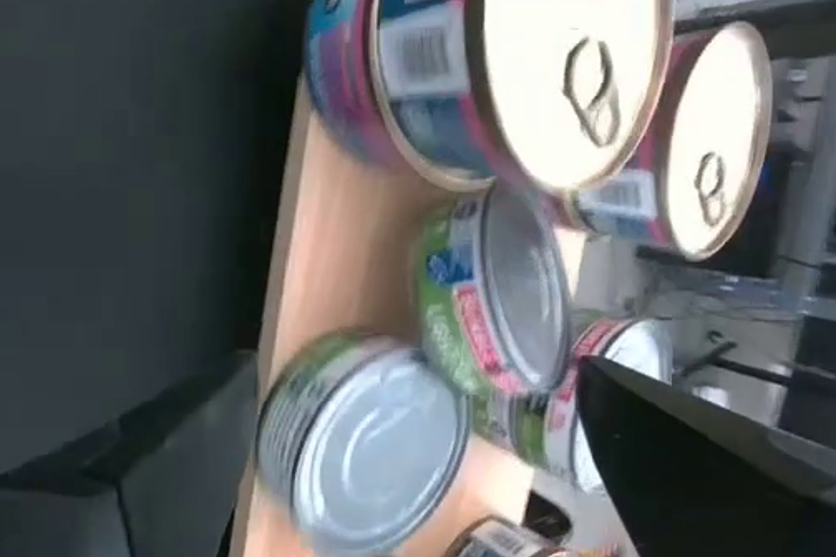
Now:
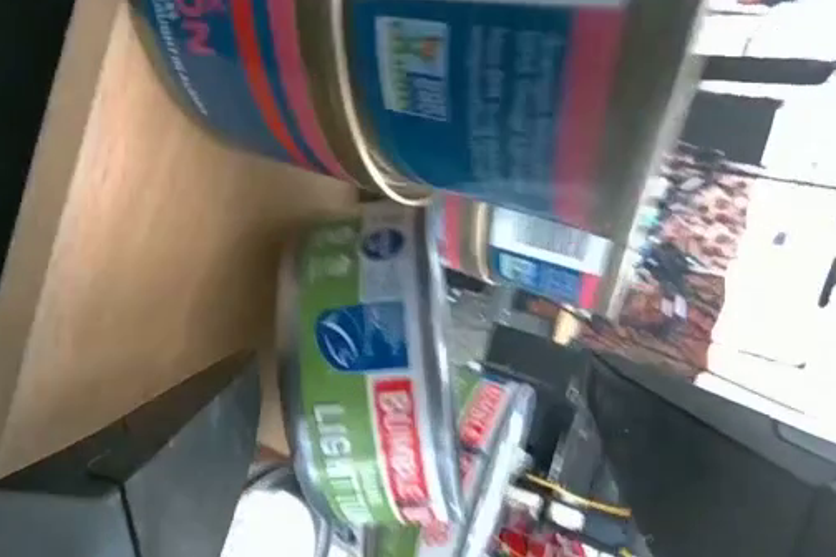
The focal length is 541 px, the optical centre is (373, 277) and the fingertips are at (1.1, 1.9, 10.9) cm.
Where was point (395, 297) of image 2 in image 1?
[467, 240]
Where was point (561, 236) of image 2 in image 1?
[622, 193]
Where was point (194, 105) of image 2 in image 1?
[355, 150]
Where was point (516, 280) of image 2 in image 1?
[608, 232]
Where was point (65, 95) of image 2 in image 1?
[294, 161]
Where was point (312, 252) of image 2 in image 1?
[426, 222]
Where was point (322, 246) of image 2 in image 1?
[433, 218]
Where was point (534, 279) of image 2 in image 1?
[619, 228]
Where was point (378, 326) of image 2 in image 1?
[458, 257]
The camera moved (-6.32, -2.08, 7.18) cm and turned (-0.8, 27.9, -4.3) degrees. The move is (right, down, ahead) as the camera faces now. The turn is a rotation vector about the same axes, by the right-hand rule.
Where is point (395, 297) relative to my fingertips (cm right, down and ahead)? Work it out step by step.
In image 1: (467, 240)
Lens distortion: small
With the camera's turn undone = (467, 240) rotated by (0.8, -27.9, 4.3) degrees = (200, 228)
Shift in x = 200 - 395 = -195 px
Pixels from centre = 200 - 373 = -173 px
Depth = (focal length · move right - pixels from centre · move ahead) / shift = (541 · (-6.32) - (-173) · 7.18) / (-195) = (-3419.12 - (-1242.14)) / (-195) = -2176.98 / (-195) = 11.2 cm
Right of the camera = (x - centre x) · depth / focal length = (395 - 373) · 11.2 / 541 = 0.5 cm
Down from the camera = (y - centre y) · depth / focal length = (297 - 277) · 11.2 / 541 = 0.4 cm
From the fingertips = (right, down, depth) - fingertips = (0.5, 0.4, 11.2) - (1.1, 1.9, 10.9) = (-0.6, -1.5, 0.3) cm
Is that point where the fingertips would close? maybe
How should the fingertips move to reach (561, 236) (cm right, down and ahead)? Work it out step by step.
In image 1: (622, 193)
Lens distortion: small
With the camera's turn undone = (622, 193) rotated by (0.8, -27.9, 4.3) degrees = (349, 201)
Shift in x = 349 - 561 = -212 px
Pixels from centre = 349 - 373 = -24 px
Depth = (focal length · move right - pixels from centre · move ahead) / shift = (541 · (-6.32) - (-24) · 7.18) / (-212) = (-3419.12 - (-172.32)) / (-212) = -3246.8 / (-212) = 15.3 cm
Right of the camera = (x - centre x) · depth / focal length = (561 - 373) · 15.3 / 541 = 5.3 cm
Down from the camera = (y - centre y) · depth / focal length = (236 - 277) · 15.3 / 541 = -1.2 cm
From the fingertips = (right, down, depth) - fingertips = (5.3, -1.2, 15.3) - (1.1, 1.9, 10.9) = (4.2, -3.1, 4.4) cm
Is that point where the fingertips would close? no
